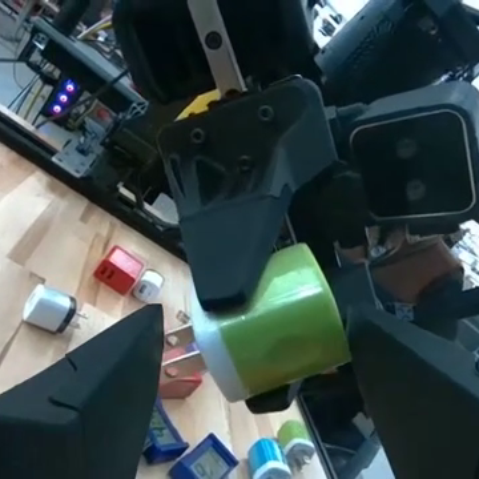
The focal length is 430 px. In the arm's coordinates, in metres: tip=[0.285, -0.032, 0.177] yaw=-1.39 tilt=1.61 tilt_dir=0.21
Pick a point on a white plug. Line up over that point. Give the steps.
White plug: pixel (149, 286)
Where the gripper would land: (259, 318)
Gap right in the picture ≈ 0.017 m (measured parallel to the ground, though from here the point appears left of the landing spot)
Gap up in the picture ≈ 0.388 m
Picture right, in the arm's axes = (cos(yaw), sin(yaw)) = (cos(-1.39), sin(-1.39)) = (0.180, -0.984)
Picture up, in the arm's axes = (-sin(yaw), cos(yaw)) = (0.984, 0.180)
Move = gap right · picture right + gap up · picture up = 0.017 · (0.180, -0.984) + 0.388 · (0.984, 0.180) = (0.385, 0.053) m
Target = tip + move = (0.285, -0.032) + (0.385, 0.053) = (0.670, 0.021) m
Length of the move = √(0.385² + 0.053²) = 0.389 m
Lined up before moving (within 0.02 m)? 0.389 ≥ 0.02, so no
